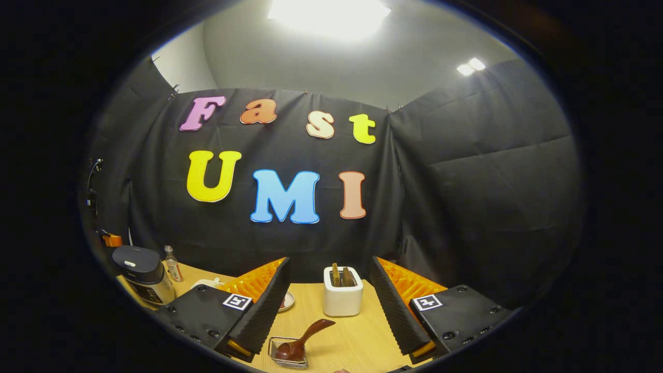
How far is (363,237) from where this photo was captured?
965 millimetres

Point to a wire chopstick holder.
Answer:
[293,364]

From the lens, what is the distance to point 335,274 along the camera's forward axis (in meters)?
0.462

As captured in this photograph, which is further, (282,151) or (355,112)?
(355,112)

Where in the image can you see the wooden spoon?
(303, 339)

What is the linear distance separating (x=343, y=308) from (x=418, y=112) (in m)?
1.241

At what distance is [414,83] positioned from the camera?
162.6 cm

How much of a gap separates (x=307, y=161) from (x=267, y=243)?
563 millimetres

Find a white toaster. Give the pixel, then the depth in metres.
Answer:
(342, 299), 0.392 metres

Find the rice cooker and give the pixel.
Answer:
(141, 273)

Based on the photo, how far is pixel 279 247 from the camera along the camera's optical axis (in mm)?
796

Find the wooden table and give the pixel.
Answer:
(357, 336)

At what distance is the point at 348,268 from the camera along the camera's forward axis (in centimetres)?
57.1

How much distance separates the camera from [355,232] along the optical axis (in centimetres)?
95.1

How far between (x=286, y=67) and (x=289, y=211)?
196.7 centimetres

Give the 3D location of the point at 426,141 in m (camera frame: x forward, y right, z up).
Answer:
(0.836, 0.548, 0.319)

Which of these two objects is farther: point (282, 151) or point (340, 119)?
point (340, 119)

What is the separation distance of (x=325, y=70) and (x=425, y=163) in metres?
1.699

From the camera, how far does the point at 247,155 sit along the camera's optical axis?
0.824 metres

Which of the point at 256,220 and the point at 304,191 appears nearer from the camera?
the point at 256,220

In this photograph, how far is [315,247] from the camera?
33.75 inches

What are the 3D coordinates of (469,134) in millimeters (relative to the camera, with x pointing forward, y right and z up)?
(548, 652, 298)
